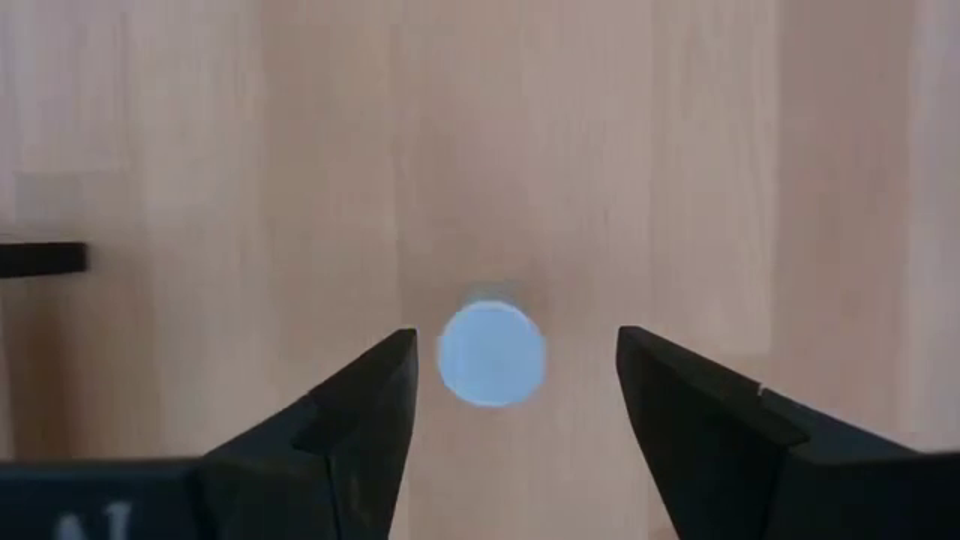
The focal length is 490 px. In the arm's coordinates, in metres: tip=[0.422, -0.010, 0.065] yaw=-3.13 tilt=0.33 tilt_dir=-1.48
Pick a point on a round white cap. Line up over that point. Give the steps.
Round white cap: at (491, 356)
Going straight down, the gripper lands at: (524, 340)
Offset right in the picture ~ -0.008 m
Offset up in the picture ~ -0.004 m
Picture right, in the arm's axes = (cos(yaw), sin(yaw)) = (cos(-3.13), sin(-3.13)) = (-1.000, -0.012)
Picture up, in the arm's axes = (-sin(yaw), cos(yaw)) = (0.012, -1.000)
Move = offset right * picture right + offset up * picture up = -0.008 * (-1.000, -0.012) + (-0.004) * (0.012, -1.000) = (0.008, 0.004) m
Goal = tip + move = (0.422, -0.010) + (0.008, 0.004) = (0.430, -0.006) m
Length of the move = sqrt(0.008**2 + 0.004**2) = 0.009 m
Already lined up (within 0.02 m)? 0.009 < 0.02, so yes
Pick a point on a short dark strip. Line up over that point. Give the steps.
Short dark strip: at (42, 258)
Going straight down, the gripper lands at: (524, 340)
Offset right in the picture ~ -0.162 m
Offset up in the picture ~ 0.019 m
Picture right, in the arm's axes = (cos(yaw), sin(yaw)) = (cos(-3.13), sin(-3.13)) = (-1.000, -0.012)
Picture up, in the arm's axes = (-sin(yaw), cos(yaw)) = (0.012, -1.000)
Move = offset right * picture right + offset up * picture up = -0.162 * (-1.000, -0.012) + 0.019 * (0.012, -1.000) = (0.162, -0.017) m
Goal = tip + move = (0.422, -0.010) + (0.162, -0.017) = (0.584, -0.027) m
Length of the move = sqrt(0.162**2 + (-0.017)**2) = 0.163 m
Already lined up (within 0.02 m)? 0.163 >= 0.02, so no
